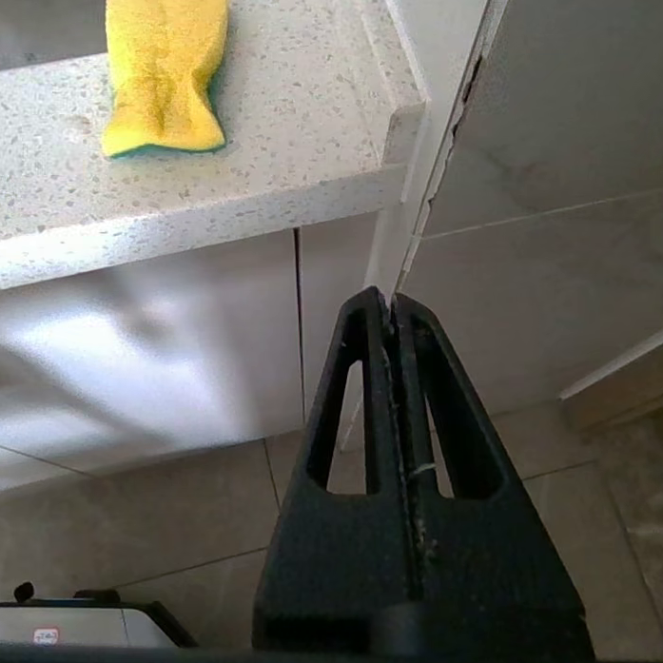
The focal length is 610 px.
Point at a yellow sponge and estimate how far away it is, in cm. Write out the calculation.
Location: (167, 27)
Opposite edges: (110, 72), (212, 75)
Size in pixels = √((212 - 110)² + (75 - 72)²) = 102 px
Real size ≈ 5.0 cm
Depth = focal length · real size / size in pixels = 610 · 5.0 / 102 = 29.9 cm
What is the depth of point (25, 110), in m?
0.314
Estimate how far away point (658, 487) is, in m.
1.195
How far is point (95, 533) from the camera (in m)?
1.119
